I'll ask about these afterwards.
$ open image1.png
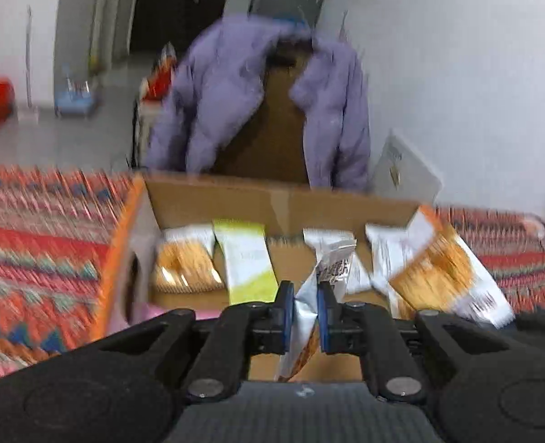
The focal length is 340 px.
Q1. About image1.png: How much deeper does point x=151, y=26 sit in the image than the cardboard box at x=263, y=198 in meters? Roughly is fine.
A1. 3.27

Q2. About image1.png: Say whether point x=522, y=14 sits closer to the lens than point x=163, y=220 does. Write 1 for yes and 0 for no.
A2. 0

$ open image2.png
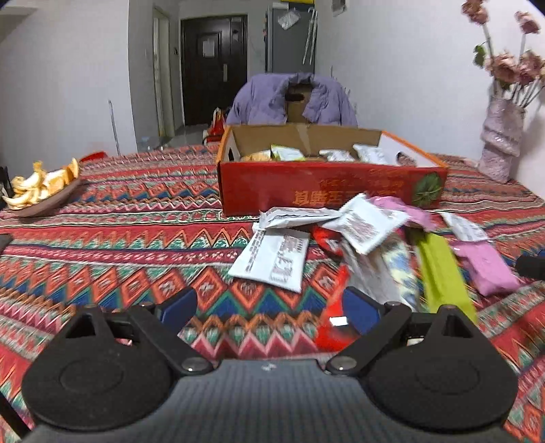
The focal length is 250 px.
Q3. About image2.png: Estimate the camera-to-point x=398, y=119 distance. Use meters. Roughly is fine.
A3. 1.17

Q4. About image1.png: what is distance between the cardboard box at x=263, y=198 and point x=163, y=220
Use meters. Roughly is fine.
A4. 0.11

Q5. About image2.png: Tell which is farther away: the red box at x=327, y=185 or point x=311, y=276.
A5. red box at x=327, y=185

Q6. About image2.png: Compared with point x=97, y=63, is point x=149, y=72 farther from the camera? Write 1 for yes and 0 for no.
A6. 1

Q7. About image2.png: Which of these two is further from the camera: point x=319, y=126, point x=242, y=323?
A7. point x=319, y=126

